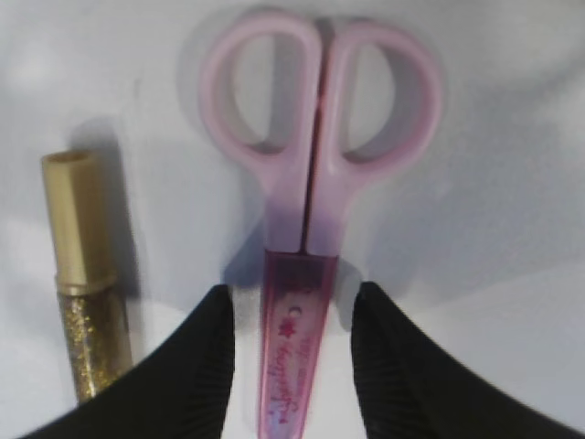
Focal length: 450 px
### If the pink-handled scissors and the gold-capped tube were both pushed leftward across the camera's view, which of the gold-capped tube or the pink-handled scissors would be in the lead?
the gold-capped tube

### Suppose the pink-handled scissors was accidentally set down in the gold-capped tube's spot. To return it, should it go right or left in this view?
right

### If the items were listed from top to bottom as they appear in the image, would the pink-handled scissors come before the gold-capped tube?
yes

